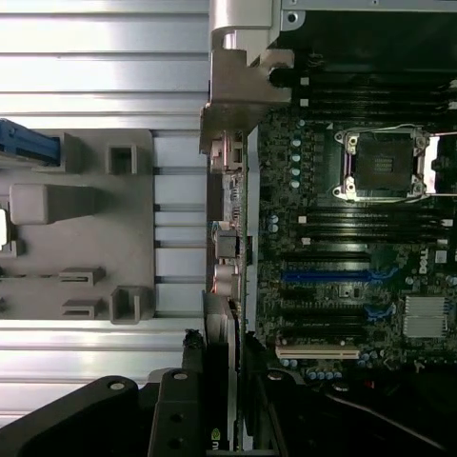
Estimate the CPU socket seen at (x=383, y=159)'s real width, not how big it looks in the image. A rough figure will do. 8 centimetres
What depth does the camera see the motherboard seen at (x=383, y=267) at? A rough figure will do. 39 centimetres
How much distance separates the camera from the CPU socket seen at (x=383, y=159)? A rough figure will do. 38 centimetres
